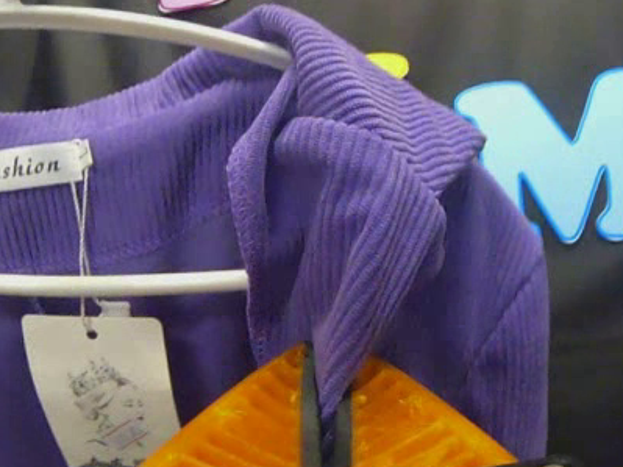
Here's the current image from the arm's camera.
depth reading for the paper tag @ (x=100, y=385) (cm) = 15.4
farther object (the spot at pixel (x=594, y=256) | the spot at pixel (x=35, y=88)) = spot at pixel (x=35, y=88)
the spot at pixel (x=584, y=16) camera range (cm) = 68.1
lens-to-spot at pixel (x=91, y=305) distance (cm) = 15.9
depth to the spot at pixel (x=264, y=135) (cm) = 14.2
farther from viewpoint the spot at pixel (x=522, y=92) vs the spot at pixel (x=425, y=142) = spot at pixel (x=522, y=92)
